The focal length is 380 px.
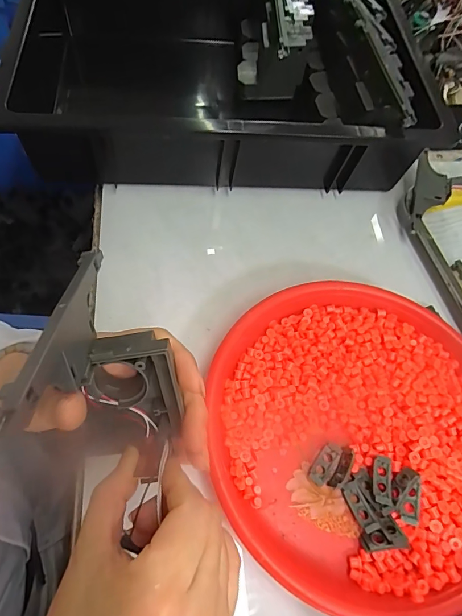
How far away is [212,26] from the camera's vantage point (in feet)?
1.978

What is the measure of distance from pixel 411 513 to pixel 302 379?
12.6cm

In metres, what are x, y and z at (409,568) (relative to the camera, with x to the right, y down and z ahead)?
(0.130, 0.192, 0.289)

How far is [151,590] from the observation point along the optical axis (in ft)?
0.450

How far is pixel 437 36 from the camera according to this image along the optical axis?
622mm

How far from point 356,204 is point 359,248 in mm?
65

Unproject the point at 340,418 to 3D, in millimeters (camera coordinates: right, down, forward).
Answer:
(92, 95, 329)

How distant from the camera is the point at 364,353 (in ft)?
1.157

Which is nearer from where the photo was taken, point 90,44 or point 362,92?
point 362,92

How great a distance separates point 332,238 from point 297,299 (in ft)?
0.363

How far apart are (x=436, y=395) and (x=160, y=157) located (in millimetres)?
340

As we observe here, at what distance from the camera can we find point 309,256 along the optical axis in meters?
0.412

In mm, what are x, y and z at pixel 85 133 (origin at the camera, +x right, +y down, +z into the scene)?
(-132, -158, 330)

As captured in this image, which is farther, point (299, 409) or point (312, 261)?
point (312, 261)

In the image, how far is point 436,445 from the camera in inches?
12.77

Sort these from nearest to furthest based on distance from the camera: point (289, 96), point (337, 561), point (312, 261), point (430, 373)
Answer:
point (337, 561) → point (430, 373) → point (312, 261) → point (289, 96)

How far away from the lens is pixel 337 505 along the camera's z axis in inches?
12.02

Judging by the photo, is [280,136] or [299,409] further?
[280,136]

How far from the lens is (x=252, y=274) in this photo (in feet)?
1.284

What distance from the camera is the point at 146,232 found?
40.1 cm

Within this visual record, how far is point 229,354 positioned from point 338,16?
0.444 meters

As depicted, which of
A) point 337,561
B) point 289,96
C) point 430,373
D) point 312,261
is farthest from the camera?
point 289,96

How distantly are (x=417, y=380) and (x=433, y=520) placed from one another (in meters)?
0.109
